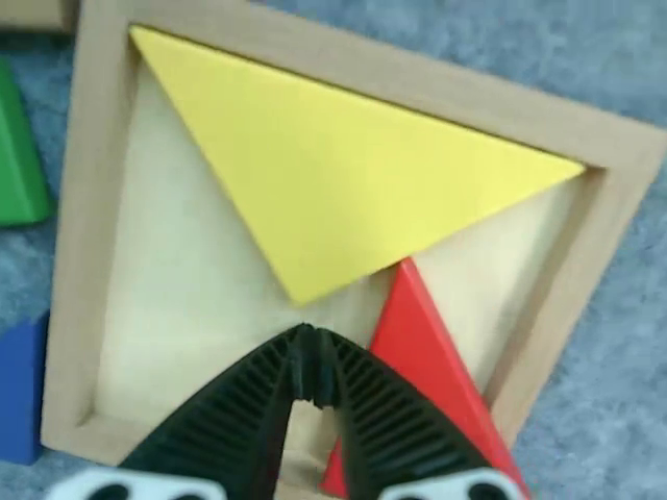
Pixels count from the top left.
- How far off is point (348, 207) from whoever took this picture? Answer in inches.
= 4.0
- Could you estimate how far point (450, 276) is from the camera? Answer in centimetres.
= 11.3
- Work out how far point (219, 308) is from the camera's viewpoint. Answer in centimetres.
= 11.9
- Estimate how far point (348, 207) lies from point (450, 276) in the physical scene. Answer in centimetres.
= 3.1
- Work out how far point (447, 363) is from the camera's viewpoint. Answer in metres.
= 0.111
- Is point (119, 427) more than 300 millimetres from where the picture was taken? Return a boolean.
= false
